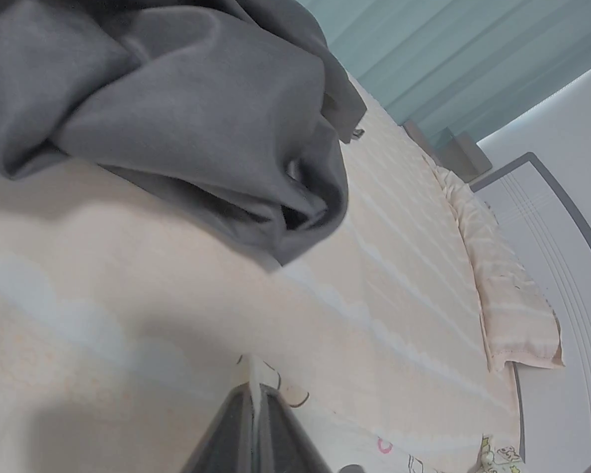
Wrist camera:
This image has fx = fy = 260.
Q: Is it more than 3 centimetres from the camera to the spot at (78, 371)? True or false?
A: True.
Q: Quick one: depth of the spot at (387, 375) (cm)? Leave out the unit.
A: 17
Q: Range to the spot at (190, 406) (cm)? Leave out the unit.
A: 8
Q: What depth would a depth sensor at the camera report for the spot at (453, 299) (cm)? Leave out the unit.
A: 38
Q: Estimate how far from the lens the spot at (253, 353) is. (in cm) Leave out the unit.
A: 11
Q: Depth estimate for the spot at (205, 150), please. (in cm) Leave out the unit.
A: 8
